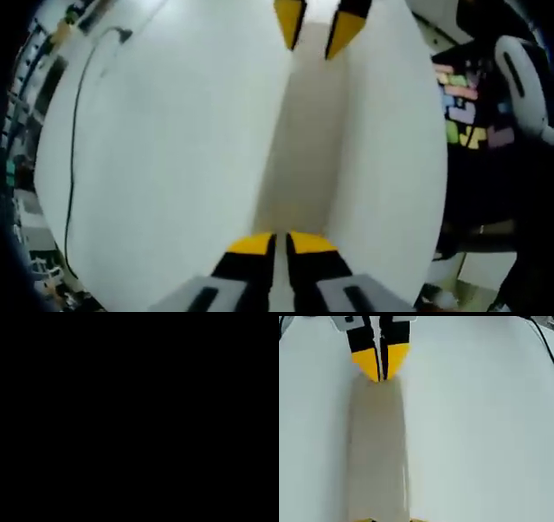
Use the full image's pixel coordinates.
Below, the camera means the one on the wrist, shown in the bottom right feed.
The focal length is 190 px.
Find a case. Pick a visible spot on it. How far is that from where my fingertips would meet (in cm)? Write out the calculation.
Where the fingertips would meet: pixel (409, 512), depth ~ 12.8 cm
Case: pixel (377, 489), depth ~ 17.3 cm
Forward = object depth - fingertip depth = 17.3 - 12.8 = 4.5 cm
Right of the fingertips ~ -2.7 cm
Down from the fingertips ~ -0.3 cm
Distance = sqrt(forward**2 + right**2 + down**2) = sqrt(4.5**2 + (-2.7)**2 + (-0.3)**2) = 5.3 cm
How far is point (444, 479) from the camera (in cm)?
18.1
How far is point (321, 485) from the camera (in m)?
0.175
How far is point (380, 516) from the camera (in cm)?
15.8
